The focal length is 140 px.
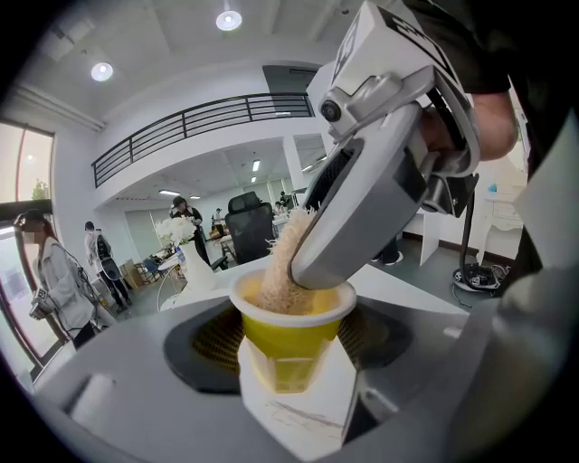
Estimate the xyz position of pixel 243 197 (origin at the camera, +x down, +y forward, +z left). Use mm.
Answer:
(-314, 1332, 447)

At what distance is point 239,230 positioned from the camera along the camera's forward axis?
1.33 meters

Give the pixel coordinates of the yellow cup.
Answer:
(292, 336)

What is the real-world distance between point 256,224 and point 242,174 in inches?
159.10

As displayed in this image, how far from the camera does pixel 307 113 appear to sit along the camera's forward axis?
2.85 metres

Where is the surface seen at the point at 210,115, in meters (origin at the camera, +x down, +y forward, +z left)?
(-2.518, 2.261, 1.718)

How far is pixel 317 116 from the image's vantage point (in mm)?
2707

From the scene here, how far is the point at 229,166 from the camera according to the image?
3.90 meters

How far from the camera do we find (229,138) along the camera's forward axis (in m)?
2.36

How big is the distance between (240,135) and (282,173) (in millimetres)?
2659

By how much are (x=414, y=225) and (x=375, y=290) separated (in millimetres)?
2143

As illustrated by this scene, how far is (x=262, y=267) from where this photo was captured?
567mm

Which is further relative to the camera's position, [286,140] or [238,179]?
[238,179]

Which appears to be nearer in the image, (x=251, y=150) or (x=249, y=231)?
(x=249, y=231)

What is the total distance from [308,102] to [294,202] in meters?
2.88

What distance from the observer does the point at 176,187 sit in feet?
12.55

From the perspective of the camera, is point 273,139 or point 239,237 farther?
point 273,139

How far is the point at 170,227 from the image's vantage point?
0.36 m
